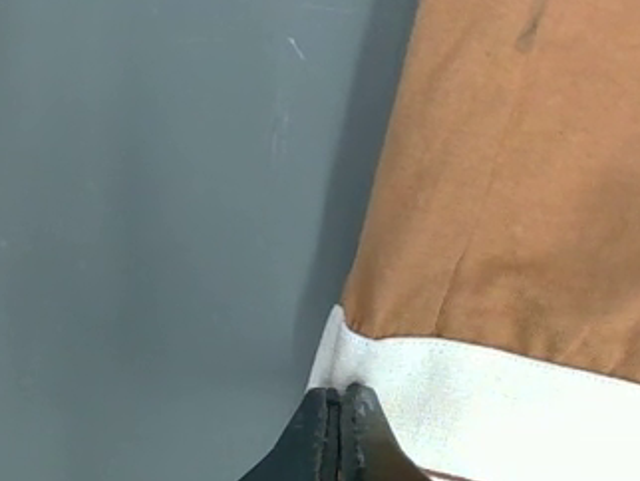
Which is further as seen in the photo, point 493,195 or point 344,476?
point 493,195

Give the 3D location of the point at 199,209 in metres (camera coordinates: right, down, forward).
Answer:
(-0.023, -0.006, 0.149)

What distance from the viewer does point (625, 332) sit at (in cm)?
15.2

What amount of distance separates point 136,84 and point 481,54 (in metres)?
0.07

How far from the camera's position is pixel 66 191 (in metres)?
0.15

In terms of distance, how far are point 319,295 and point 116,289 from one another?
3.9 centimetres

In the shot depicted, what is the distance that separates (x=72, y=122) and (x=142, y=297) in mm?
35

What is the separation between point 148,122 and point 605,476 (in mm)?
115

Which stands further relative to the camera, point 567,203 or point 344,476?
point 567,203

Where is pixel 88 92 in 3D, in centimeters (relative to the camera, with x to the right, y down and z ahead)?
(-4.2, -2.7, 14.6)

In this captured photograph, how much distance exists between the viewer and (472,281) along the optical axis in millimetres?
150

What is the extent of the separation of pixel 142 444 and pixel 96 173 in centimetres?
5.3

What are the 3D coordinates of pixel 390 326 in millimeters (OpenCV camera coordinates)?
(13, 17, 146)

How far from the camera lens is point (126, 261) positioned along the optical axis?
148 millimetres

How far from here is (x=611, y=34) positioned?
0.499ft

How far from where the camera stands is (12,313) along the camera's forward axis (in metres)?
0.15

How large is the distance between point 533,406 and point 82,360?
8.9cm

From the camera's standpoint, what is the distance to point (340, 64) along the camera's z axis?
0.15 metres

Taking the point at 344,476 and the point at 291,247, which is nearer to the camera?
the point at 344,476

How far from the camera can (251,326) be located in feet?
0.49

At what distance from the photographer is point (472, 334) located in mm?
150
